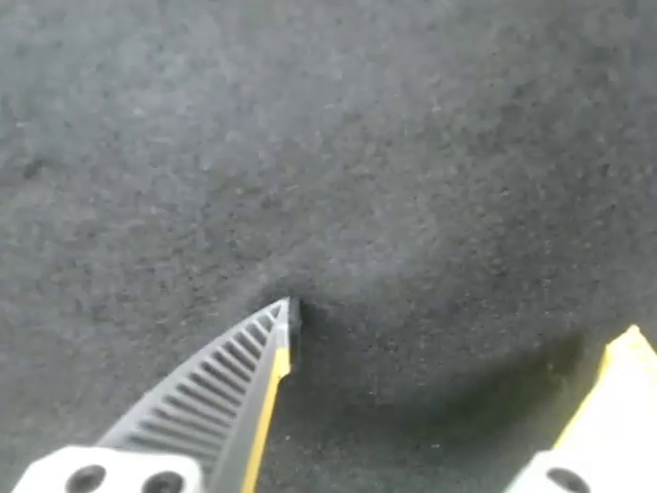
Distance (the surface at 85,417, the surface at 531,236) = 15.7 centimeters.
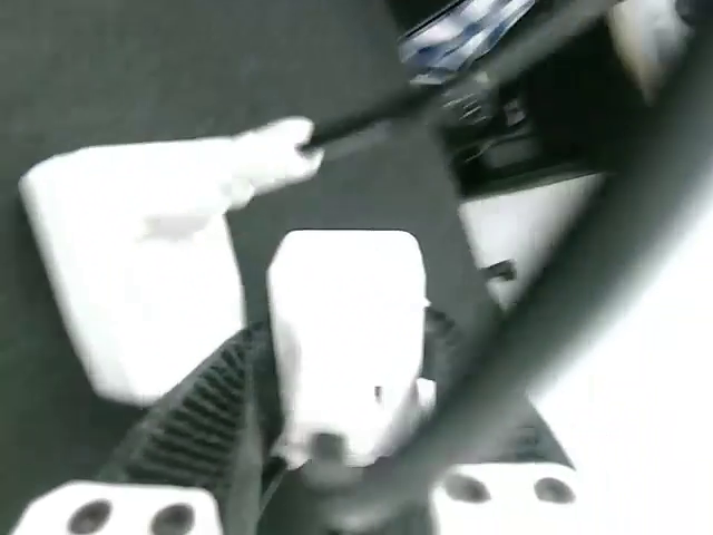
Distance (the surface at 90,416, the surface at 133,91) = 7.1 centimeters.
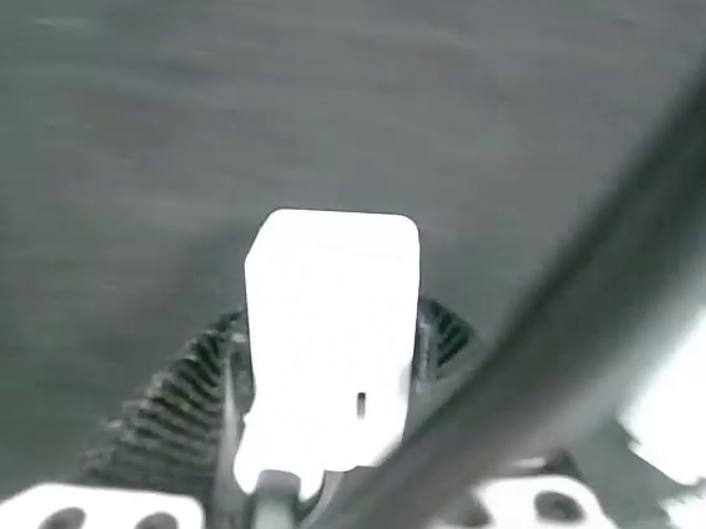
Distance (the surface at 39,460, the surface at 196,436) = 9.5 centimeters.
